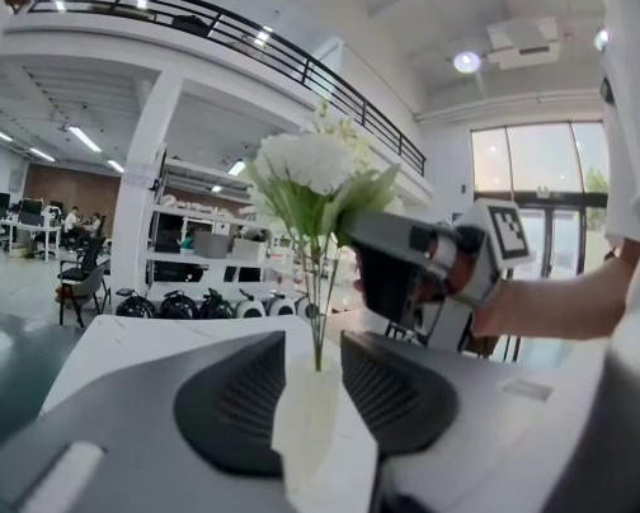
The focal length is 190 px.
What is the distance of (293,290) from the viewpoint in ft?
8.058

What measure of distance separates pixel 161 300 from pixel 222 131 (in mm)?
2679

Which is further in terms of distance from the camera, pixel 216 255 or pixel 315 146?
pixel 216 255

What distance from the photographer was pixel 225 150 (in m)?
2.995

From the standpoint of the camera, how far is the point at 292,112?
1.803 metres

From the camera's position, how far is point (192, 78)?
110.6 centimetres

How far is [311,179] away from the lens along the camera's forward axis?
0.130 m

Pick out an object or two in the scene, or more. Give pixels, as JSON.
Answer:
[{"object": "white vase", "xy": [310, 418]}]

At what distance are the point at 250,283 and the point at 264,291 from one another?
382mm

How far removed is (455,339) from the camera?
0.142 meters

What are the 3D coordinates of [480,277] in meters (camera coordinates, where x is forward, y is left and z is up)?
(0.131, -0.131, -0.019)

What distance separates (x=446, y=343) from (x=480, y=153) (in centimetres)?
594.7

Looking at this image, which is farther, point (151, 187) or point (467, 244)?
point (151, 187)

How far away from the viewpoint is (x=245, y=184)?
6.308 ft

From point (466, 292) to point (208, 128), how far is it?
3.658m

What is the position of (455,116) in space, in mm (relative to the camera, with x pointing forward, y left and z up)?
(3622, -3547, 3551)

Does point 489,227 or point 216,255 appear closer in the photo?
point 489,227

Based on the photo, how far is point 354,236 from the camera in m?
0.165
